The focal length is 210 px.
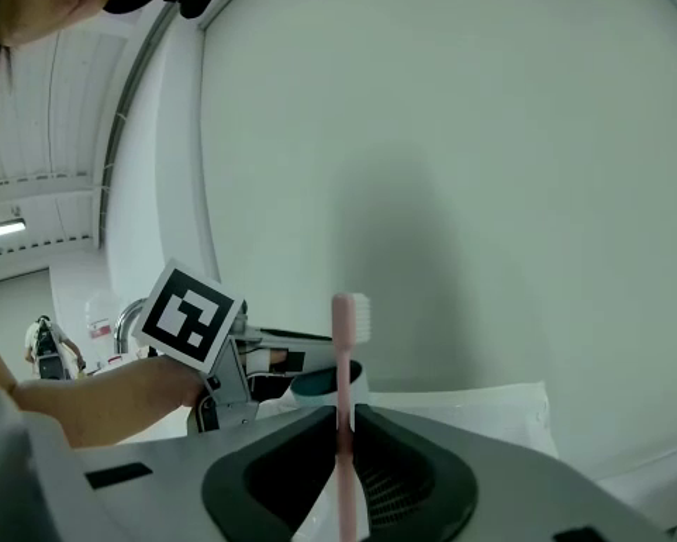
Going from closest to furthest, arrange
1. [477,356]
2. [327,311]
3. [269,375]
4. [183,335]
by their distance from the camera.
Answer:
[183,335] < [269,375] < [477,356] < [327,311]

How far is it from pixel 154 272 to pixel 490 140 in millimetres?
916

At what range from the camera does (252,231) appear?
54.5 centimetres

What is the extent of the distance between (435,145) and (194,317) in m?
0.390

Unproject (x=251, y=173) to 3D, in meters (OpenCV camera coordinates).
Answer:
(-0.230, -0.261, 0.530)

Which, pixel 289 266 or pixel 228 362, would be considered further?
pixel 289 266

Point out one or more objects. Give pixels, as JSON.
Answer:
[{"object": "pink toothbrush", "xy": [345, 420]}]

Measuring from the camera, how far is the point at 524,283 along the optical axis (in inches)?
10.06

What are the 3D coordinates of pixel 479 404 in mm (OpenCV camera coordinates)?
(158, 145, 180)

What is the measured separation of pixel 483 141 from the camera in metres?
0.268

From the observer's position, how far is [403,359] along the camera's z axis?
36.3 centimetres

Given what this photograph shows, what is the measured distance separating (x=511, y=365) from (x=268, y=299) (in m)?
0.546

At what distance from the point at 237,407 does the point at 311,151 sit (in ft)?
1.518

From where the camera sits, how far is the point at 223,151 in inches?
23.43

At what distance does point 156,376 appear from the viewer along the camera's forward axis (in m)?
0.142

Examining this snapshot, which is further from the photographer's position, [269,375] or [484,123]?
[484,123]

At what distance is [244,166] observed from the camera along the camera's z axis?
54.4 centimetres

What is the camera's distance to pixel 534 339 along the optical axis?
0.812 ft
